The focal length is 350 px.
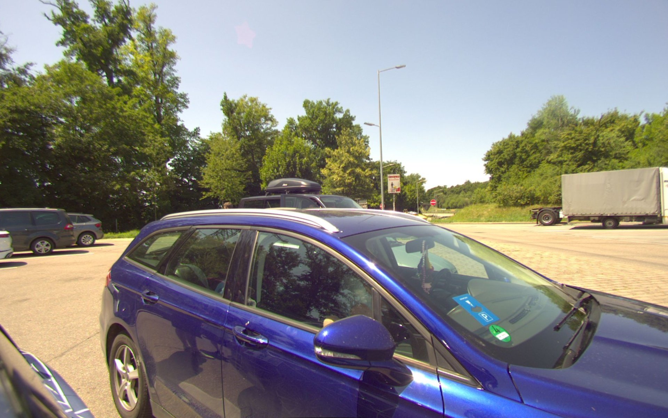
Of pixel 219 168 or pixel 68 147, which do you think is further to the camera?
pixel 219 168

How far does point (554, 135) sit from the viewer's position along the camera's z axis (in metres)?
43.7

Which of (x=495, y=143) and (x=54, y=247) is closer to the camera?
(x=54, y=247)

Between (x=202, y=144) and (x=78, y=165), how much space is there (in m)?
17.1

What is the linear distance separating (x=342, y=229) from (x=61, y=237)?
48.2 feet

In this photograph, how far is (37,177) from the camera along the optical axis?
2264 centimetres

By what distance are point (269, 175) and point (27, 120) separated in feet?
60.9

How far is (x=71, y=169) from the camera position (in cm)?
2435

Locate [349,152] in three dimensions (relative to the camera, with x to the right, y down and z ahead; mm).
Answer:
(1450, -3791, 24581)

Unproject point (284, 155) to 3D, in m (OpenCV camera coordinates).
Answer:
(-4.50, -5.10, 35.10)

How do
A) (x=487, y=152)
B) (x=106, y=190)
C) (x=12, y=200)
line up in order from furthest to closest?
(x=487, y=152) > (x=106, y=190) > (x=12, y=200)

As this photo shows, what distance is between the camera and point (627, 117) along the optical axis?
133ft

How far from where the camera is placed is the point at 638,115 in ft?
125

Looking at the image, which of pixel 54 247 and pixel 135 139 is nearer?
pixel 54 247

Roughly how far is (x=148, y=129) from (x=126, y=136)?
82.7 inches

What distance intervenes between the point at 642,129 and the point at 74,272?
49496mm

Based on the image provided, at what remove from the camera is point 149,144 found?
25.3m

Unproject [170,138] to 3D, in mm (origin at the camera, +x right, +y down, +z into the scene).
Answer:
(-16277, -6866, 35636)

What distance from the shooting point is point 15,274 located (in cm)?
891

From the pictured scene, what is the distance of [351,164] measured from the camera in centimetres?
2416

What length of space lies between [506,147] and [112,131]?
45815 millimetres

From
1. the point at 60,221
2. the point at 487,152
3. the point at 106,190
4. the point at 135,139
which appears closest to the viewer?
the point at 60,221

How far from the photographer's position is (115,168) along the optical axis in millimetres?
29745
